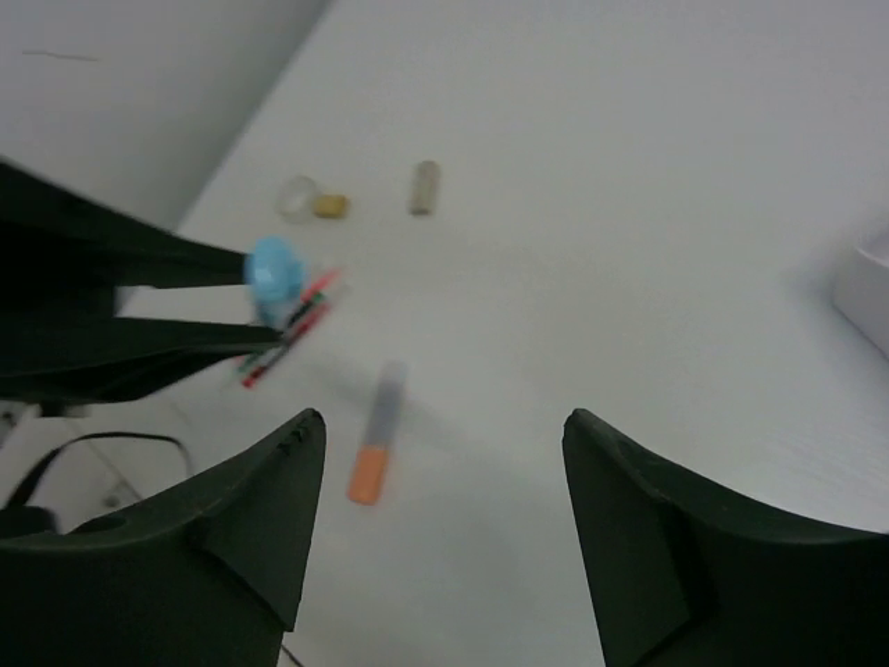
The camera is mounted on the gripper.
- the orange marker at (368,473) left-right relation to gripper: Left
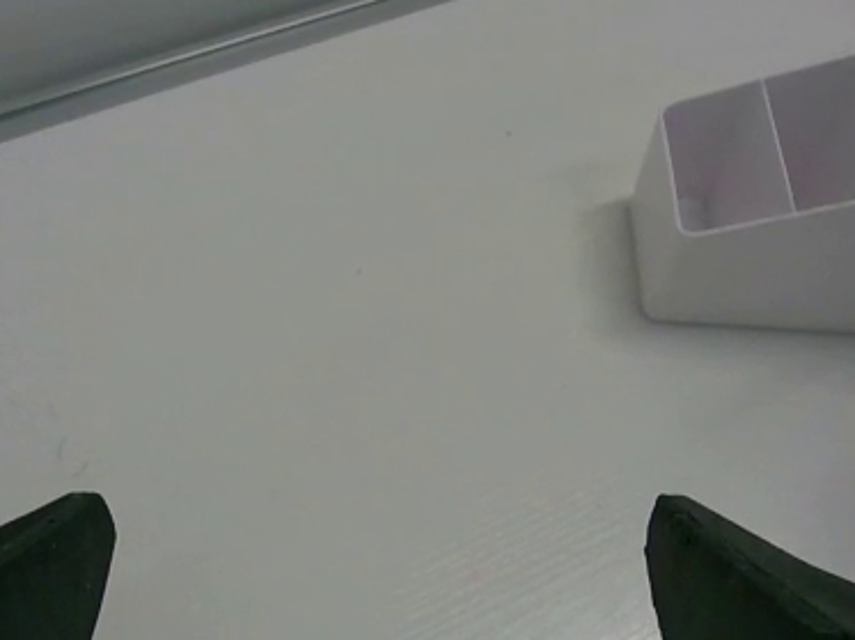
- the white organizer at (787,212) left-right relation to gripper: Right
